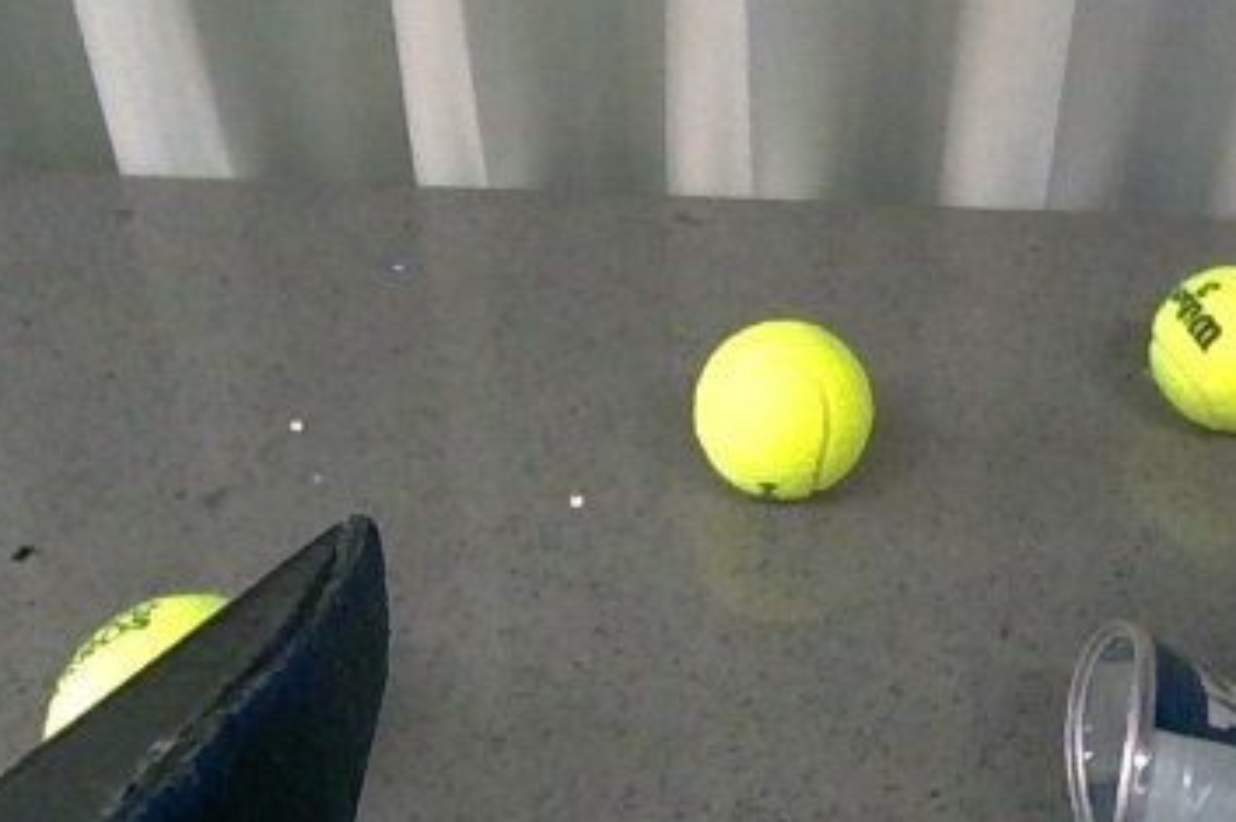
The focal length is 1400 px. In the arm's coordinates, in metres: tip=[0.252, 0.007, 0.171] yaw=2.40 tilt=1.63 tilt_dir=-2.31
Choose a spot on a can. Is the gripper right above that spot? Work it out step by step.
Can: pixel (1185, 778)
Going straight down, the gripper lands: below the image
Error right in the image ≈ 0.078 m
Error up in the image ≈ 0.150 m
Image right, in the arm's axes = (cos(yaw), sin(yaw)) = (cos(2.40), sin(2.40)) = (-0.737, 0.675)
Image up, in the arm's axes = (-sin(yaw), cos(yaw)) = (-0.675, -0.737)
Move = error right × image right + error up × image up = 0.078 × (-0.737, 0.675) + 0.150 × (-0.675, -0.737) = (-0.159, -0.058) m
Goal = tip + move = (0.252, 0.007) + (-0.159, -0.058) = (0.093, -0.051) m
Length of the move = √((-0.159)² + (-0.058)²) = 0.169 m
Lined up (within 0.02 m)? 0.169 ≥ 0.02, so no
